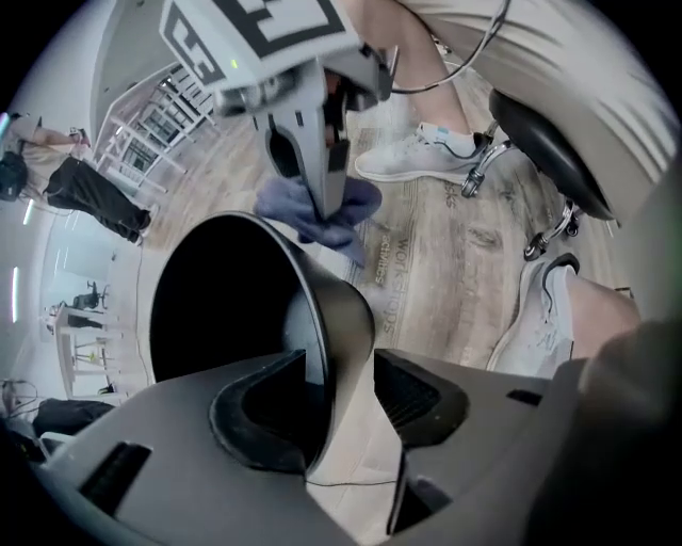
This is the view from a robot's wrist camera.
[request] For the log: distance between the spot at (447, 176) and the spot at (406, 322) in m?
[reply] 0.343
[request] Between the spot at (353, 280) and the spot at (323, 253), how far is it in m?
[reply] 0.094
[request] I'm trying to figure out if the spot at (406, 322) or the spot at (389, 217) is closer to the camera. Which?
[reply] spot at (406, 322)
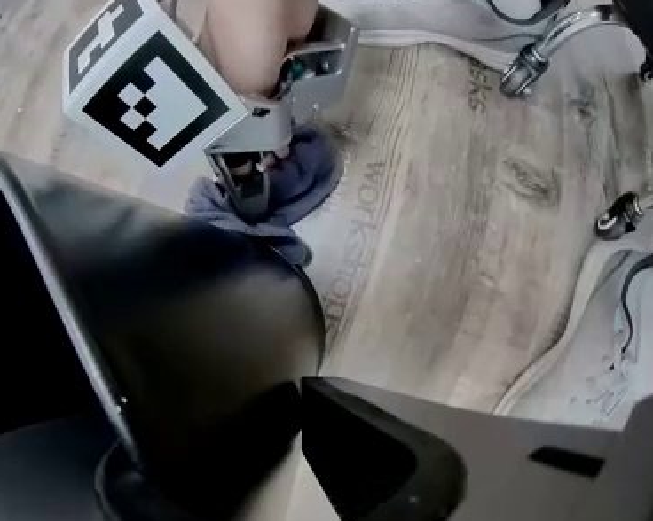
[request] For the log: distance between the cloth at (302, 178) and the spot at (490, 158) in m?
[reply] 0.211
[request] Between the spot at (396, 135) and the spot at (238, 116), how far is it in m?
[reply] 0.209
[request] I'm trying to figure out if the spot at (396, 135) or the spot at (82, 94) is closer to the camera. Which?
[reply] spot at (82, 94)
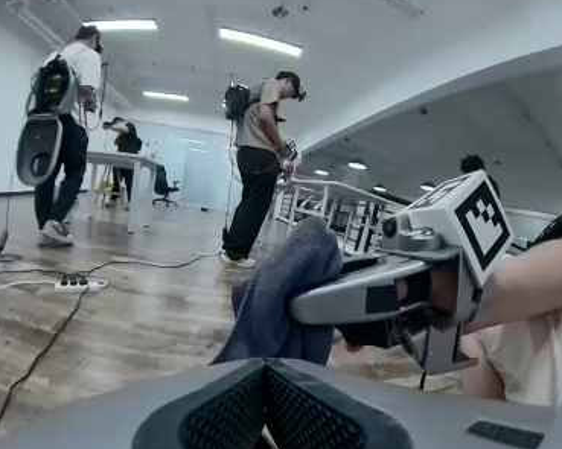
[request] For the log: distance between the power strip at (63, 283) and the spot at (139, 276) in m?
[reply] 0.427
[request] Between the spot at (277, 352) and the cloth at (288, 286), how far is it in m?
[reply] 0.051
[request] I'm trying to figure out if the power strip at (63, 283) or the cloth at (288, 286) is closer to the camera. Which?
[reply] cloth
